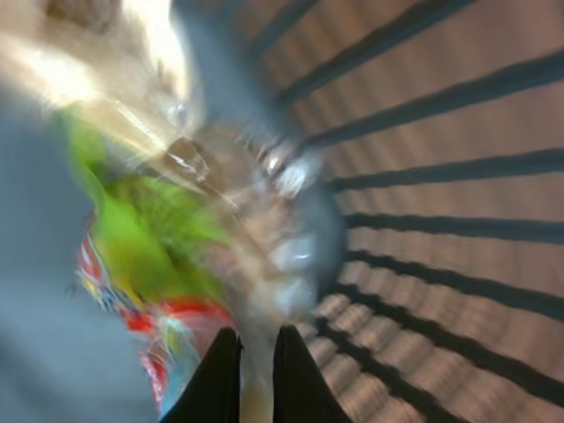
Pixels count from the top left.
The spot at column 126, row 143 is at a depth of 23 cm.
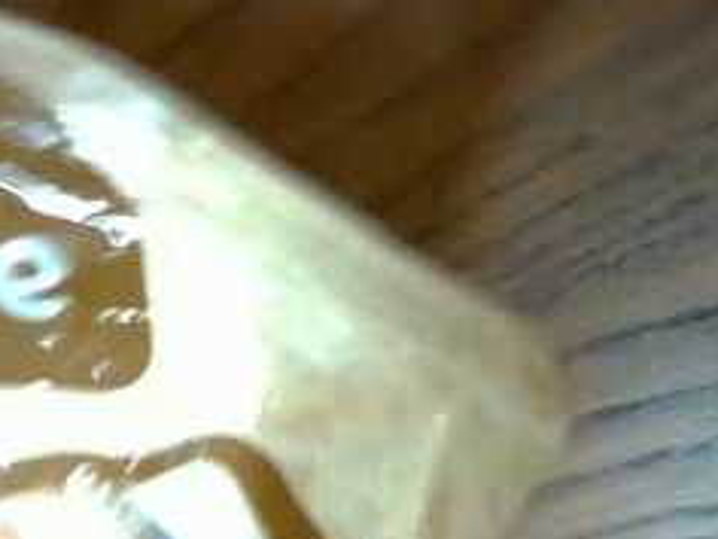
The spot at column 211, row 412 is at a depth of 11 cm.
